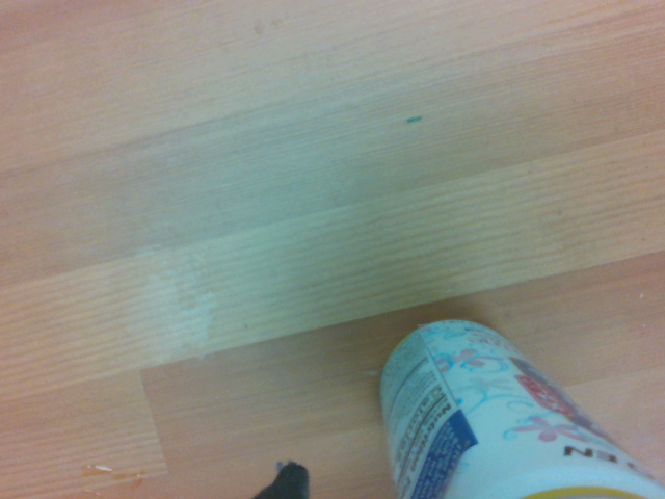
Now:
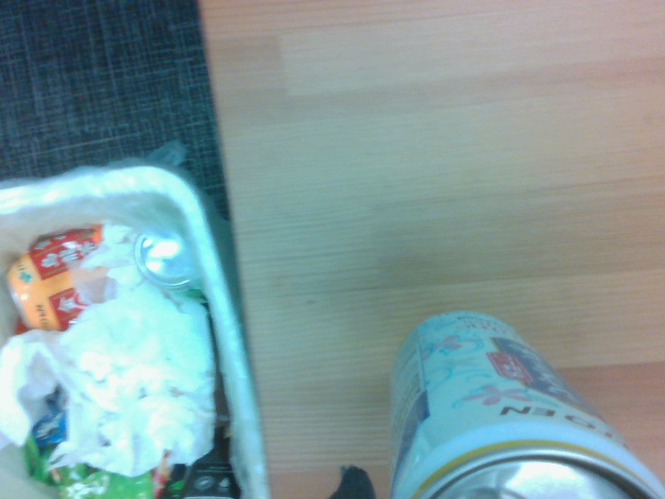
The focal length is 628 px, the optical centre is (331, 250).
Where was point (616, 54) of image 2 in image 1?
out of view
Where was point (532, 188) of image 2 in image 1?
[144, 137]
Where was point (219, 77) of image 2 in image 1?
out of view
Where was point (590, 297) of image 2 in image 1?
[240, 266]
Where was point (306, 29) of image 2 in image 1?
out of view
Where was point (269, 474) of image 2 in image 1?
out of view
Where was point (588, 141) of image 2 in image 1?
[204, 66]
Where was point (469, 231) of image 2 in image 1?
[74, 203]
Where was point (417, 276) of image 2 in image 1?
[19, 270]
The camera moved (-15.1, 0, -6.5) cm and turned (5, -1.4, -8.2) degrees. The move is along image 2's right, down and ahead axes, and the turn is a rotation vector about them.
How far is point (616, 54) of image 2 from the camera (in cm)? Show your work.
In image 1: out of view, so can't triangulate
Estimated depth ~ 29.3 cm
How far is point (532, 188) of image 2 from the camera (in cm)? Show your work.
In image 1: (144, 137)
Lens distortion: small
Without the rotation = (144, 137) rotated by (-5, 1.4, 8.2) degrees = (177, 169)
Disparity in x = 177 - 532 = -355 px
Pixels from centre = 177 - 331 = -154 px
Depth = (focal length * move right - pixels from centre * move ahead) / disparity = (628 * (-15.1) - (-154) * (-6.5)) / (-355) = (-9482.8 - 1001) / (-355) = -10483.8 / (-355) = 29.5 cm
